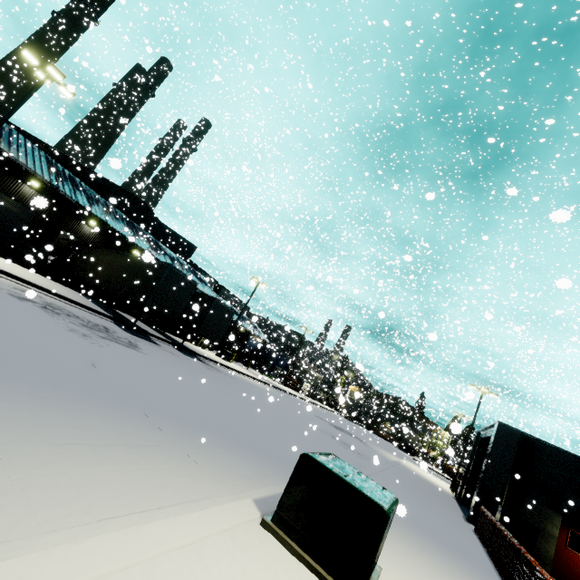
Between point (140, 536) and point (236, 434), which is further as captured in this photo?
point (236, 434)

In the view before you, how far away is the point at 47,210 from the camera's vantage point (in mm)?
24406

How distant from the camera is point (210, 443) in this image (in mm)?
6723

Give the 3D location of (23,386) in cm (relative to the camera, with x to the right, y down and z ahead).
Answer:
(-437, 158, 475)

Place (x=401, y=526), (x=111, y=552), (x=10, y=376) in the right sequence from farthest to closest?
(x=401, y=526) → (x=10, y=376) → (x=111, y=552)

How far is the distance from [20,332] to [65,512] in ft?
20.9

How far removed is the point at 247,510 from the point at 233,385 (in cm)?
1501

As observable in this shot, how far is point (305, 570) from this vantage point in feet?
11.5

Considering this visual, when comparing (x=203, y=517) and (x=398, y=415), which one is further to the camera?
(x=398, y=415)

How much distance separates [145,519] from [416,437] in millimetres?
61245

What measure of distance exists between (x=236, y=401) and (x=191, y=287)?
881 centimetres

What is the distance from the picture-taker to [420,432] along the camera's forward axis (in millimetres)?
66062

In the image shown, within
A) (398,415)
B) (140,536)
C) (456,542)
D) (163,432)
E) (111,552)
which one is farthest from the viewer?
(398,415)

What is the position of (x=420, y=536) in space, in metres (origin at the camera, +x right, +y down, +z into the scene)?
(3.28, 6.22, 7.31)

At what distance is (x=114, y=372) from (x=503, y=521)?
16575 millimetres

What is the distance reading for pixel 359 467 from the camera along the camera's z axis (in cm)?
1409

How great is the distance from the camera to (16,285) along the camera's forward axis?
12.8 meters

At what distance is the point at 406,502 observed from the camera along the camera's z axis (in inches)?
413

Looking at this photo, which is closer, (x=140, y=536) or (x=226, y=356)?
(x=140, y=536)

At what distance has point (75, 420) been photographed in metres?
4.63

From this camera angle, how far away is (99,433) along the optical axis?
458 cm

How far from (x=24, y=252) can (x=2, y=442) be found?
28259mm

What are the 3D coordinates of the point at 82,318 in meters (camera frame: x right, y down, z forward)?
(-9.54, 1.31, 13.30)
